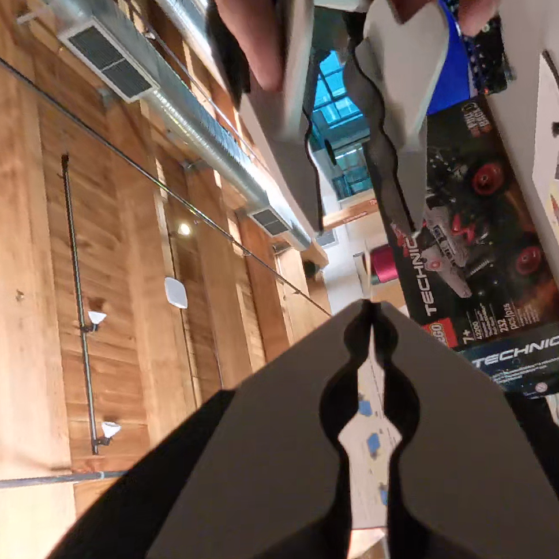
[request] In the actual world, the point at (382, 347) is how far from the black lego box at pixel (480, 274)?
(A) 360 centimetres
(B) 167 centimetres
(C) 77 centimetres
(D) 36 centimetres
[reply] (D) 36 centimetres
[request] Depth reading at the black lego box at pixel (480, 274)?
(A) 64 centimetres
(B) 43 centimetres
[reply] (B) 43 centimetres
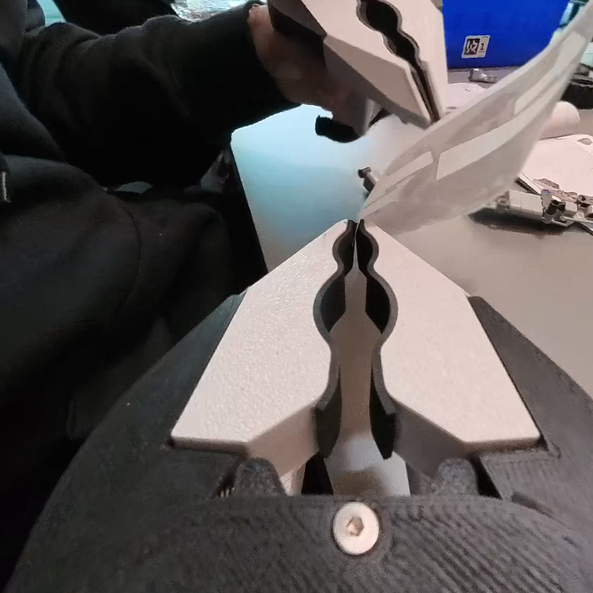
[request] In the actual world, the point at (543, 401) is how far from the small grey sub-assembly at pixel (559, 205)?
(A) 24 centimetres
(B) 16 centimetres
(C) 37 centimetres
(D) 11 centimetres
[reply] (A) 24 centimetres
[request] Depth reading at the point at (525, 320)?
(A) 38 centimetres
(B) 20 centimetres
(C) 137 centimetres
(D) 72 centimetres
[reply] (B) 20 centimetres
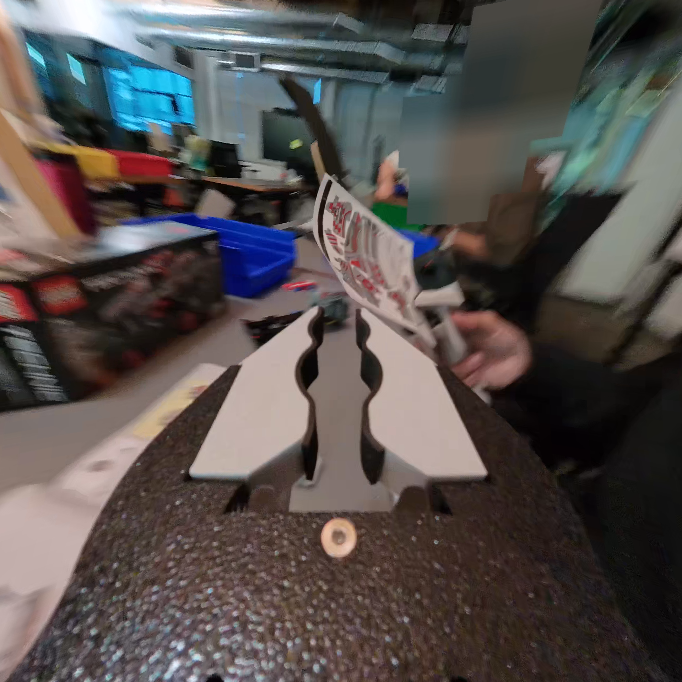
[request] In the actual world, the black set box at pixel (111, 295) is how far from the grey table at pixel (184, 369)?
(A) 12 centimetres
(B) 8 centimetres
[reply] (A) 12 centimetres
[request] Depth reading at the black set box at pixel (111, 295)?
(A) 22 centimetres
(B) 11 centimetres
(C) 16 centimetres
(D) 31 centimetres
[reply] (D) 31 centimetres
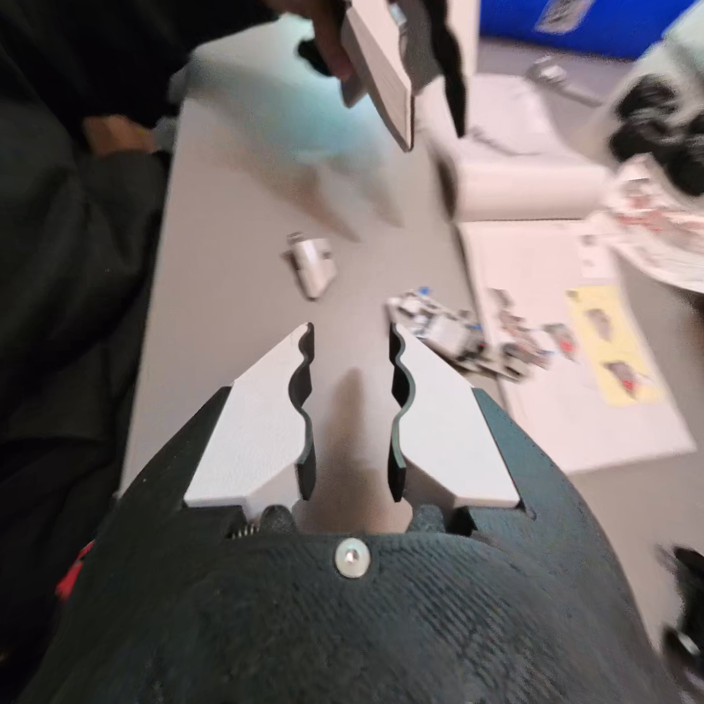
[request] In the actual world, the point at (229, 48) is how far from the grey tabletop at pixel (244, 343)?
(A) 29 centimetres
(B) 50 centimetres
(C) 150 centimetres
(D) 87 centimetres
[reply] (A) 29 centimetres
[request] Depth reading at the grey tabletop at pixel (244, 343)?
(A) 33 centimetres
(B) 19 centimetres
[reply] (B) 19 centimetres
